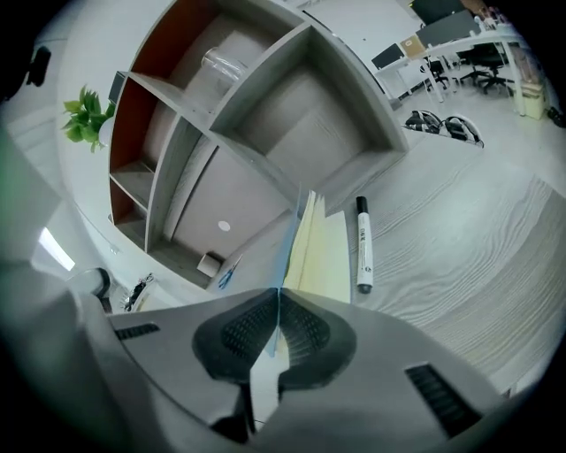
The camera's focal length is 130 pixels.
The distance separating the marker at (363, 244) and the surface at (378, 189) is roughly 11.1 cm.
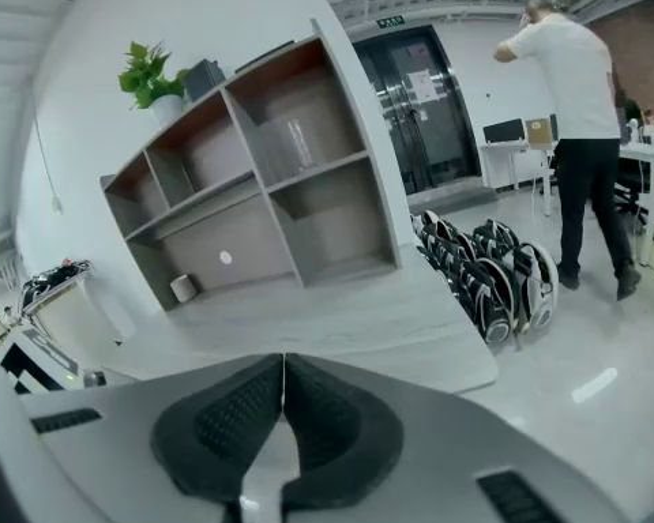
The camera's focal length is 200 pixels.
The distance separating the surface at (232, 256) and the white cylinder at (183, 288) is roughly 26.5 cm.
